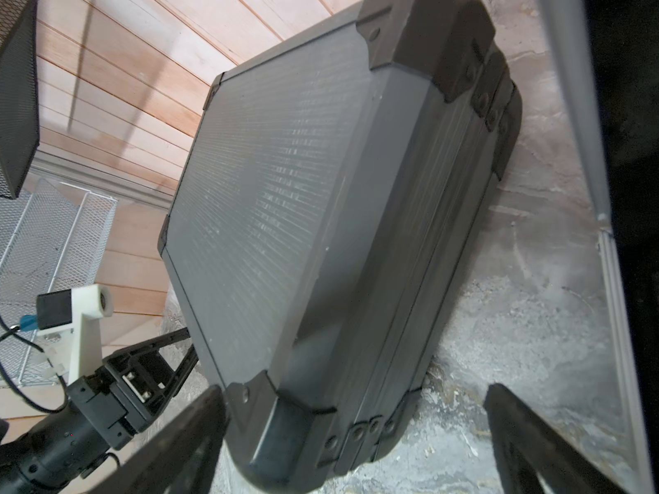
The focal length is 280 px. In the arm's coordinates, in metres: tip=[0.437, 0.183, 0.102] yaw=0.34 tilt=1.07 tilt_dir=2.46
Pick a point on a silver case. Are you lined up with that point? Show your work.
Silver case: pixel (341, 255)
Going straight down, the gripper lands at: (469, 387)
Error right in the picture ≈ 0.001 m
Error up in the picture ≈ 0.046 m
Picture right, in the arm's axes = (cos(yaw), sin(yaw)) = (cos(0.34), sin(0.34)) = (0.943, 0.333)
Picture up, in the arm's axes = (-sin(yaw), cos(yaw)) = (-0.333, 0.943)
Move = error right · picture right + error up · picture up = 0.001 · (0.943, 0.333) + 0.046 · (-0.333, 0.943) = (-0.014, 0.044) m
New position = tip + move = (0.437, 0.183) + (-0.014, 0.044) = (0.423, 0.227) m
Length of the move = √((-0.014)² + 0.044²) = 0.046 m
Lined up (within 0.02 m)? 0.046 ≥ 0.02, so no
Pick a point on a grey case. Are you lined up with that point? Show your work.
Grey case: pixel (278, 213)
Going straight down, the gripper lands at: (469, 387)
Error right in the picture ≈ -0.041 m
Error up in the picture ≈ 0.076 m
Picture right, in the arm's axes = (cos(yaw), sin(yaw)) = (cos(0.34), sin(0.34)) = (0.943, 0.333)
Picture up, in the arm's axes = (-sin(yaw), cos(yaw)) = (-0.333, 0.943)
Move = error right · picture right + error up · picture up = -0.041 · (0.943, 0.333) + 0.076 · (-0.333, 0.943) = (-0.064, 0.058) m
New position = tip + move = (0.437, 0.183) + (-0.064, 0.058) = (0.373, 0.241) m
Length of the move = √((-0.064)² + 0.058²) = 0.086 m
Lined up (within 0.02 m)? 0.086 ≥ 0.02, so no
